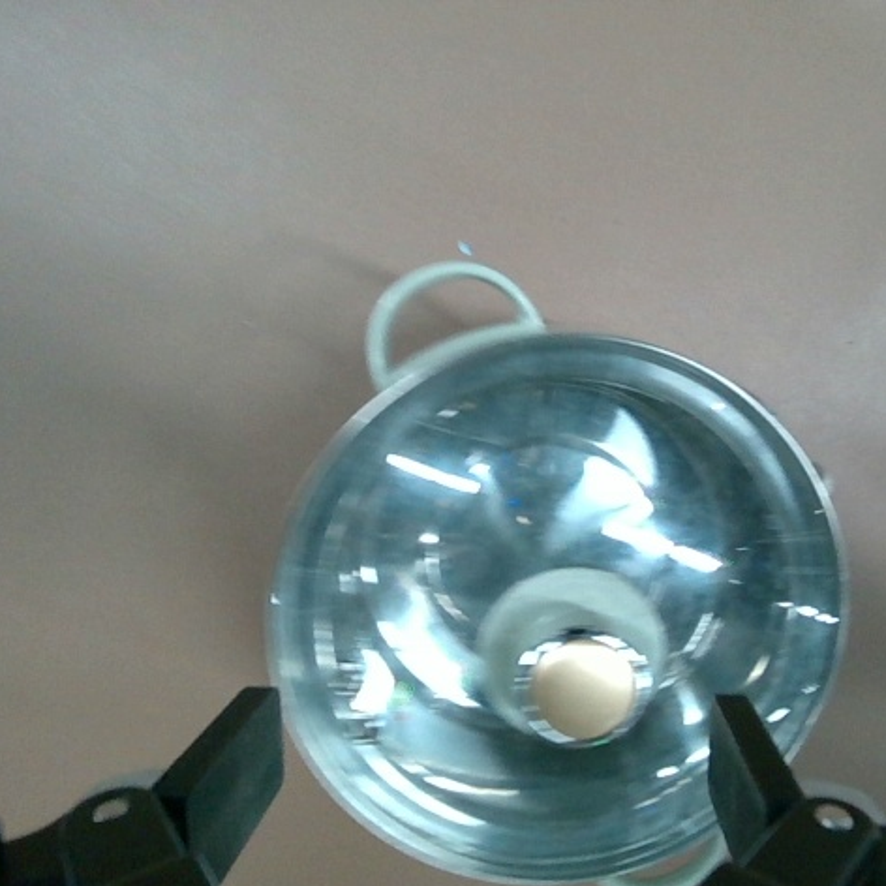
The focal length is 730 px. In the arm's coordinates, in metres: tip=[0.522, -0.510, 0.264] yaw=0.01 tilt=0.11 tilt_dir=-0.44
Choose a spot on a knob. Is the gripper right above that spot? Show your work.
Knob: pixel (584, 687)
Going straight down, the gripper lands at: (480, 504)
Offset right in the image ≈ 0.030 m
Offset up in the image ≈ -0.022 m
Image right, in the arm's axes = (cos(yaw), sin(yaw)) = (cos(0.01), sin(0.01)) = (1.000, 0.010)
Image up, in the arm's axes = (-sin(yaw), cos(yaw)) = (-0.010, 1.000)
Move = offset right × image right + offset up × image up = 0.030 × (1.000, 0.010) + (-0.022) × (-0.010, 1.000) = (0.030, -0.022) m
Goal = tip + move = (0.522, -0.510) + (0.030, -0.022) = (0.552, -0.532) m
Length of the move = √(0.030² + (-0.022)²) = 0.037 m
Lined up (within 0.02 m)? 0.037 ≥ 0.02, so no
